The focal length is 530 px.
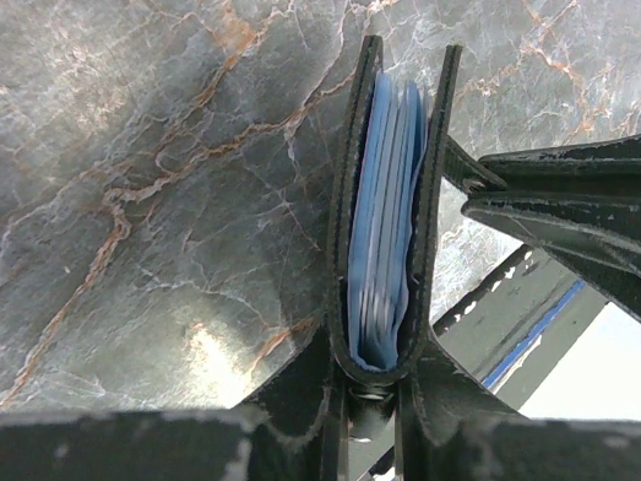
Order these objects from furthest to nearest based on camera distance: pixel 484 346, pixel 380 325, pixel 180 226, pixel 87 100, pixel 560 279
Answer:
pixel 560 279
pixel 484 346
pixel 180 226
pixel 87 100
pixel 380 325

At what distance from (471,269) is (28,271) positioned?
172 millimetres

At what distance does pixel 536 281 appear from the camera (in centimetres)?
28.2

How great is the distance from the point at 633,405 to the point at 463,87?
1.764 feet

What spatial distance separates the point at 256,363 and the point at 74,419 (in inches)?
5.06

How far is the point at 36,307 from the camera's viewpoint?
4.62 inches

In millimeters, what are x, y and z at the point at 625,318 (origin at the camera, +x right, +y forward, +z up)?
(259, 422, -66)

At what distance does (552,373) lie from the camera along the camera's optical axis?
339 millimetres

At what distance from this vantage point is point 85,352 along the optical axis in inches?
5.02

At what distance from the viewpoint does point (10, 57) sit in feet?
0.329

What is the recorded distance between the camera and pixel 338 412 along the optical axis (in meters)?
0.075

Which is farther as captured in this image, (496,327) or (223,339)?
(496,327)

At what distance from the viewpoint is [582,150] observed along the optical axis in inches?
5.10

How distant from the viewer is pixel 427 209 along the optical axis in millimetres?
96

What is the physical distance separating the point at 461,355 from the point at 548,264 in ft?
0.270

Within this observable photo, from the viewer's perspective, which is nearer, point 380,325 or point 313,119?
point 380,325

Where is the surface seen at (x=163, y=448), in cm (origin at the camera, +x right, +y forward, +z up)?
(-1.0, 3.5, -1.3)

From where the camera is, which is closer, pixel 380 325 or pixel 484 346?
pixel 380 325

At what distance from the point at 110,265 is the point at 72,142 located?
2.8cm

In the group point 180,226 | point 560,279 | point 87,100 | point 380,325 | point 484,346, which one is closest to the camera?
point 380,325

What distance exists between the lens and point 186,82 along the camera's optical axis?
0.122 meters

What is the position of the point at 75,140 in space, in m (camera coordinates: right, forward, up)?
(-0.048, 0.112, 0.020)
